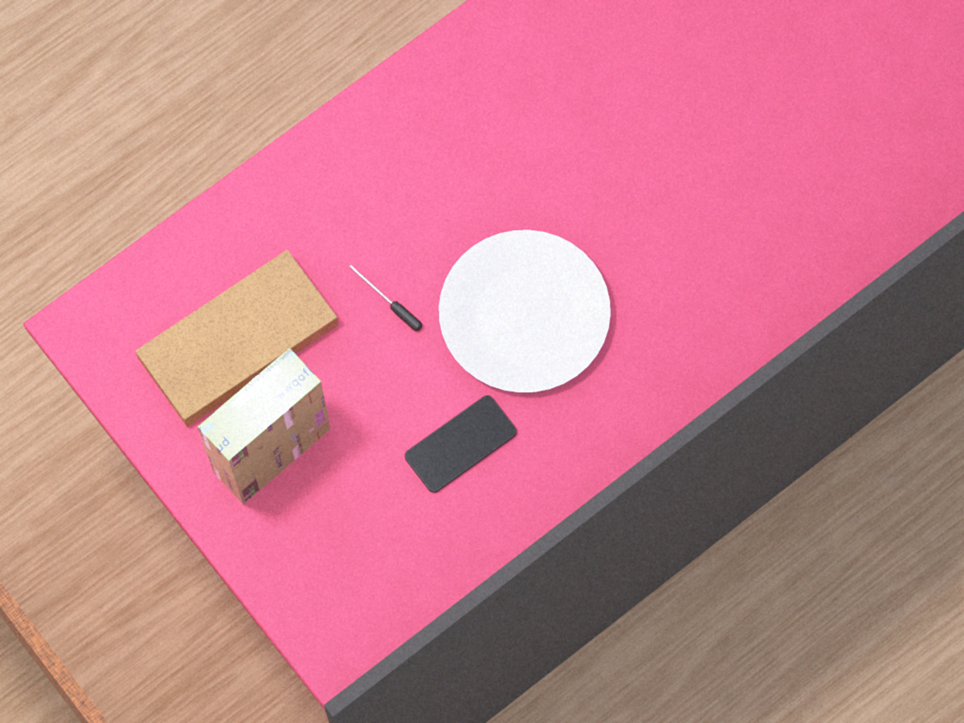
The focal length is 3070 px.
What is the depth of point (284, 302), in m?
4.302
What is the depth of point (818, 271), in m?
4.346
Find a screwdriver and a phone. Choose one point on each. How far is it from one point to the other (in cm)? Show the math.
Screwdriver: pixel (396, 307), depth ~ 432.1 cm
Phone: pixel (460, 443), depth ~ 426.6 cm
Offset in the image plane ~ 21.1 cm
Depth offset = 432.1 - 426.6 = 5.5 cm
Total distance = sqrt(offset in the image plane**2 + depth offset**2) = sqrt(21.1**2 + 5.5**2) = 21.8 cm
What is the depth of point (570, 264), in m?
4.338
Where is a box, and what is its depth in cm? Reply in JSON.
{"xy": [265, 426], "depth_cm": 405.4}
